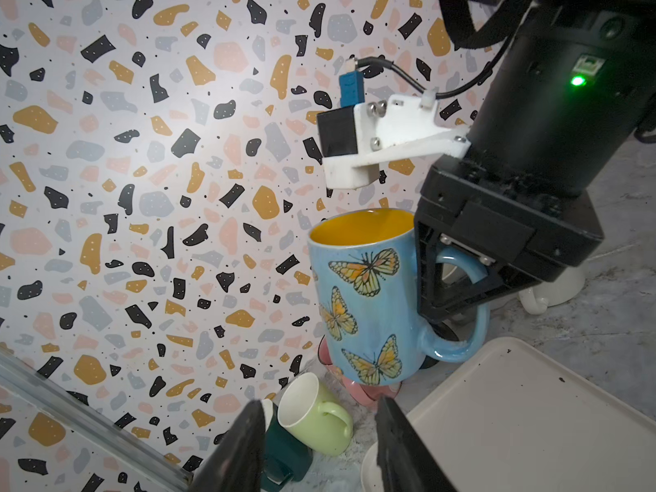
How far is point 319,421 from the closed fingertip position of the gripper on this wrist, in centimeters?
34.2

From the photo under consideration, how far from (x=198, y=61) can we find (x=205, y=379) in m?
0.630

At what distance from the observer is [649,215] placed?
382 mm

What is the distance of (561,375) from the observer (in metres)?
0.305

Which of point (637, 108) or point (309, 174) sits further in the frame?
point (309, 174)

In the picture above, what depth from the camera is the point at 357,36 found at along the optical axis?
0.591 m

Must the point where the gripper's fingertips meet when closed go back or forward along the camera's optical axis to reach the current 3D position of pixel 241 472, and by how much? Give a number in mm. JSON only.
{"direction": "back", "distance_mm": 26}

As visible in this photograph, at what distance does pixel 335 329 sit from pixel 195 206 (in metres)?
0.483

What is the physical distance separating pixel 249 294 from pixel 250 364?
0.543 feet

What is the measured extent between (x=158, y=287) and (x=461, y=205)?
626 millimetres

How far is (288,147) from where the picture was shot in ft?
1.954

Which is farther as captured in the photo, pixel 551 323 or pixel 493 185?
pixel 551 323

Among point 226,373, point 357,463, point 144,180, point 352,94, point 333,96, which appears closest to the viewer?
point 352,94

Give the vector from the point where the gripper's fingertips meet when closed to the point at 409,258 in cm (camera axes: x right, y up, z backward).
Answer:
(5.5, 4.7, -8.6)

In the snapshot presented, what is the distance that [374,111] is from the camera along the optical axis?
174 mm

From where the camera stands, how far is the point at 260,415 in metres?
0.088

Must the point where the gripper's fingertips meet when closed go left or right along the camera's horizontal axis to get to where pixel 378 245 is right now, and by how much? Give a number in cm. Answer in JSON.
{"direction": "right", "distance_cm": 3.4}

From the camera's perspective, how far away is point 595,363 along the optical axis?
0.973 feet

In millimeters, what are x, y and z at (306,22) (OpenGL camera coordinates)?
(-43, 414, -567)

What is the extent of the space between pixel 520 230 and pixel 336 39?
0.614 metres

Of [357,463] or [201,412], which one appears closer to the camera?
[357,463]

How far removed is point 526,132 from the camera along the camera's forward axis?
0.374ft

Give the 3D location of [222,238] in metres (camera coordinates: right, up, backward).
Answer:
(-0.229, 0.013, -0.593)

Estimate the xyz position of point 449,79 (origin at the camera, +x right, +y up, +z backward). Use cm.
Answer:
(27.4, 34.8, -64.6)

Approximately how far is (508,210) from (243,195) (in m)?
0.549

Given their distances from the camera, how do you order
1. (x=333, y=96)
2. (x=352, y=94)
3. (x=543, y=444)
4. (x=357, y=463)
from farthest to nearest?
(x=333, y=96)
(x=357, y=463)
(x=543, y=444)
(x=352, y=94)

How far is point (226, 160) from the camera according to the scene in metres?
0.572
